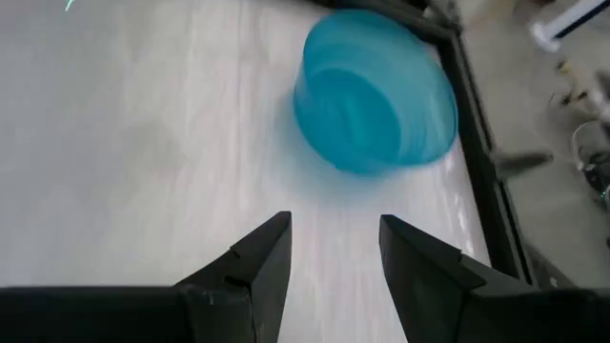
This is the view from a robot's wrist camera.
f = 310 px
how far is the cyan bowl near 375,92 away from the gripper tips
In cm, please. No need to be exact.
Roughly 20 centimetres.

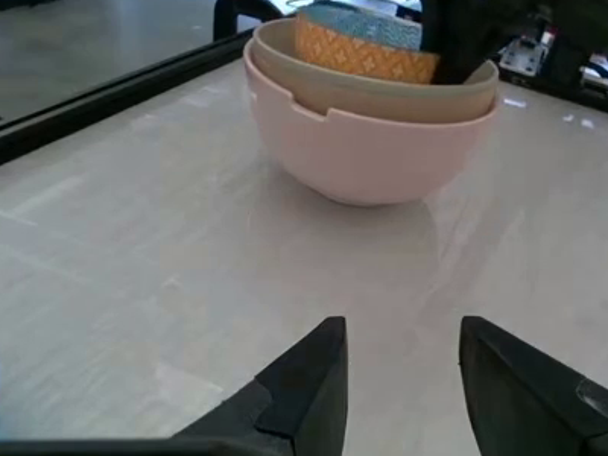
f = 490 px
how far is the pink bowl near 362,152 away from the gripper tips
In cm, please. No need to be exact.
Roughly 20 centimetres.

